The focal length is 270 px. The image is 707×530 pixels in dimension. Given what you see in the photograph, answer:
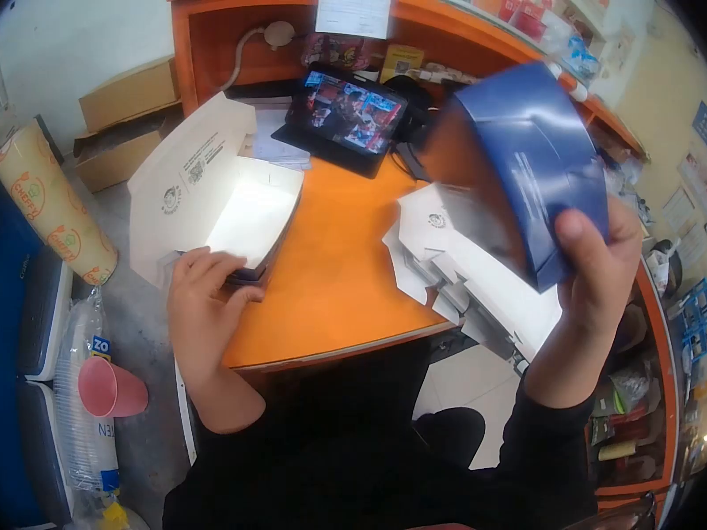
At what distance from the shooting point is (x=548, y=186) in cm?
10.0

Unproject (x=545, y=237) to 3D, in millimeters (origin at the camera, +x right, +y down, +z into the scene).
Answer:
(95, -13, 110)

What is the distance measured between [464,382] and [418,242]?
100.9 cm

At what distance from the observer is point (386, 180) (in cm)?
58.0

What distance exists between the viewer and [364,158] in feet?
1.958

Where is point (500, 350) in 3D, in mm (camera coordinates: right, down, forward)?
(237, 135, 376)

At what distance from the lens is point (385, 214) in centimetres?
52.6

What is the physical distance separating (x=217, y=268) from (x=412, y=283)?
270 millimetres

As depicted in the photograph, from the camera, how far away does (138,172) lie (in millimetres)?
196

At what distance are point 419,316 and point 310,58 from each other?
2.195 feet

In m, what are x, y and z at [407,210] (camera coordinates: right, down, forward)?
(0.093, -0.092, 0.453)

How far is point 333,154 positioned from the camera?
598 mm

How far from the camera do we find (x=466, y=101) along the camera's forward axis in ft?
0.311

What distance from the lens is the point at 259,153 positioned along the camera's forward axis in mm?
510

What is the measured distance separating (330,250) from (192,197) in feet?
0.787

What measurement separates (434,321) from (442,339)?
759mm

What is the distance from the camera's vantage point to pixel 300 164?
21.39 inches
